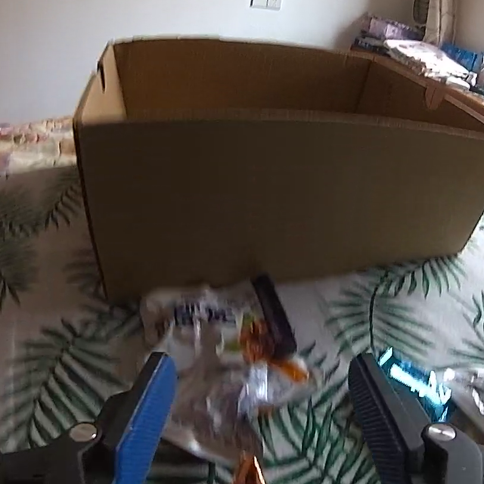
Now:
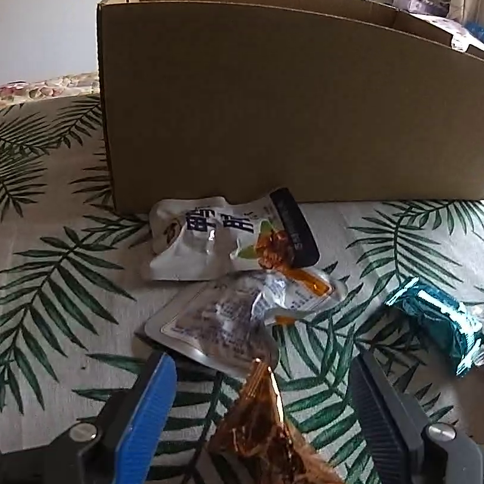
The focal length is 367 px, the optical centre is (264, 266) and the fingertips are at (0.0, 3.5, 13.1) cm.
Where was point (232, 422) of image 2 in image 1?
out of view
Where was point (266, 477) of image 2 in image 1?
out of view
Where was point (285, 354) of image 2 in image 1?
[270, 435]
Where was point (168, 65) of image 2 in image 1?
[147, 177]
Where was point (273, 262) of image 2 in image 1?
[255, 354]
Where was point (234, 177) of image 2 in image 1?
[217, 260]
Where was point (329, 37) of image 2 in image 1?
[304, 134]
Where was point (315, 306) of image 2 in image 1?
[294, 394]
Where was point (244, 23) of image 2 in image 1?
[217, 134]
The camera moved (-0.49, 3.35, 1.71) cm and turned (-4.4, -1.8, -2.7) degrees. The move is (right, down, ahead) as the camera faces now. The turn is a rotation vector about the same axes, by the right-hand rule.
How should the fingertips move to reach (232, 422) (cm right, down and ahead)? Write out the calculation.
Match in image 1: out of view, so can't triangulate
Depth ~ 11.5 cm
Right of the camera ~ -1.1 cm
Down from the camera ~ 5.2 cm
Offset = (right, down, depth) - fingertips = (-1.1, 5.2, 11.5) - (0.0, 3.5, 13.1) = (-1.1, 1.7, -1.6) cm
Between the fingers? maybe
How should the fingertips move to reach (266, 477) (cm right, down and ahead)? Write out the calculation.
Match in image 1: out of view, so can't triangulate
Depth ~ 11.3 cm
Right of the camera ~ 0.1 cm
Down from the camera ~ 7.4 cm
Offset = (right, down, depth) - fingertips = (0.1, 7.4, 11.3) - (0.0, 3.5, 13.1) = (0.1, 3.9, -1.8) cm
Between the fingers? no
